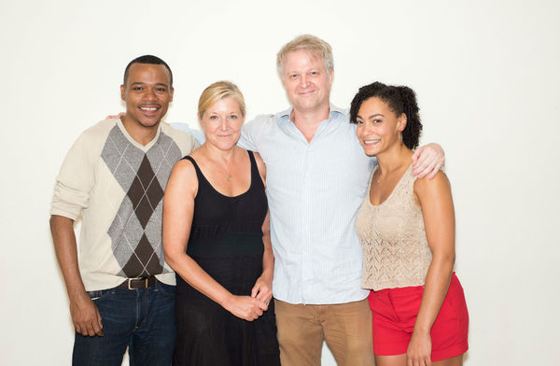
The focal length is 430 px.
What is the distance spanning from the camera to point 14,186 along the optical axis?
2809mm

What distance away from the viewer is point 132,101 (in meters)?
2.05

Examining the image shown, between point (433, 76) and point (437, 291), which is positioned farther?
point (433, 76)

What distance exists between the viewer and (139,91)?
2.07 m

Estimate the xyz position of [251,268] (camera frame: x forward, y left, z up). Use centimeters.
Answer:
(205, 14, -41)

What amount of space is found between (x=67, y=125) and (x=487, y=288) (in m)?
3.10

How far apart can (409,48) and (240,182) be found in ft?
5.33

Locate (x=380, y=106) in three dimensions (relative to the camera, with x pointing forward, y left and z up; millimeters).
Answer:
(1986, -467, 354)

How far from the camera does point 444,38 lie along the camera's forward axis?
2.89 metres

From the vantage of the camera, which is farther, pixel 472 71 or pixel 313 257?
pixel 472 71

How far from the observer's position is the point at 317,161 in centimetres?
210

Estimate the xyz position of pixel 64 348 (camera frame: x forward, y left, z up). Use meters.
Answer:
(2.95, 1.49, -1.14)

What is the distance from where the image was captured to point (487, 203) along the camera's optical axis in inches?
117

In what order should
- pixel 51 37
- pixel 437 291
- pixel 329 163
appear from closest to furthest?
pixel 437 291 → pixel 329 163 → pixel 51 37

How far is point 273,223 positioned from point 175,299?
1.97 feet

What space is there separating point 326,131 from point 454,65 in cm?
132

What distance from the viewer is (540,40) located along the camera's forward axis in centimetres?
291

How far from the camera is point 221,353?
6.30 ft

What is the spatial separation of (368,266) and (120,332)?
1189 mm

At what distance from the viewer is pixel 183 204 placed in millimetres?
1892

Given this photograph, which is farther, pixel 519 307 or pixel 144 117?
pixel 519 307

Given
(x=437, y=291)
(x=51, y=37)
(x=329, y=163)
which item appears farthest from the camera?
(x=51, y=37)

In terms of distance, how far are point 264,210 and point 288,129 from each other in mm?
443
